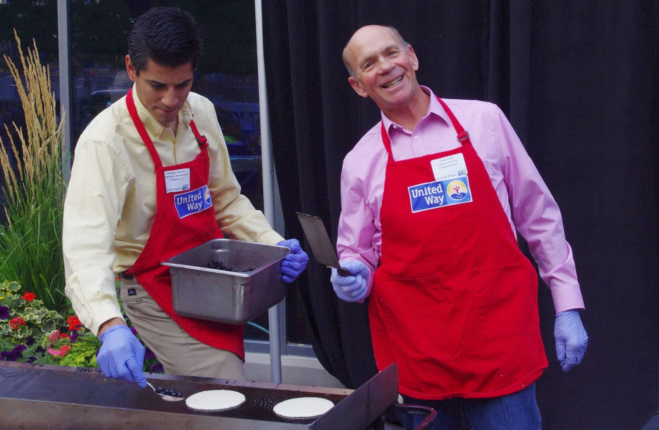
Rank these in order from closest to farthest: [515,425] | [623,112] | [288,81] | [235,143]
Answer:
[515,425]
[623,112]
[288,81]
[235,143]

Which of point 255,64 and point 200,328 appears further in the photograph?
point 255,64

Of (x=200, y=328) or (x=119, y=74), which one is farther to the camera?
(x=119, y=74)

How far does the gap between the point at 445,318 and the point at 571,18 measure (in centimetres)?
154

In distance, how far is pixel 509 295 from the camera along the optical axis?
1.96 meters

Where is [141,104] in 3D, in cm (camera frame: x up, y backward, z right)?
(35, -211, -59)

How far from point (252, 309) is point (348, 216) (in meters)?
0.44

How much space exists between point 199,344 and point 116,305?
1.42 ft

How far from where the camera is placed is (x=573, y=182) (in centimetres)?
290

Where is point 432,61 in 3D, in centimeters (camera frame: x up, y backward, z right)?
(69, -301, 46)

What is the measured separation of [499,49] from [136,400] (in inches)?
79.1

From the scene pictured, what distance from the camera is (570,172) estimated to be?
290 centimetres

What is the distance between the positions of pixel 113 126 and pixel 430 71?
153 centimetres

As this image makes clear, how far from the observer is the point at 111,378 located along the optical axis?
2.04 m

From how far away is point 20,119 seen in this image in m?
4.33

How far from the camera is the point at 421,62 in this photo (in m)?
3.02

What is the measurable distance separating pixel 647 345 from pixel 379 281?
1496mm

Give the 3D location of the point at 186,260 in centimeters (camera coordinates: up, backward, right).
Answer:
(-15, -218, -47)

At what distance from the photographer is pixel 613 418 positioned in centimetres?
296

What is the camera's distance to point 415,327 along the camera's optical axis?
203 cm

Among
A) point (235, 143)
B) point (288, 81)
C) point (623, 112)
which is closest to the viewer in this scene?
point (623, 112)

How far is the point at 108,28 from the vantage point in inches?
158
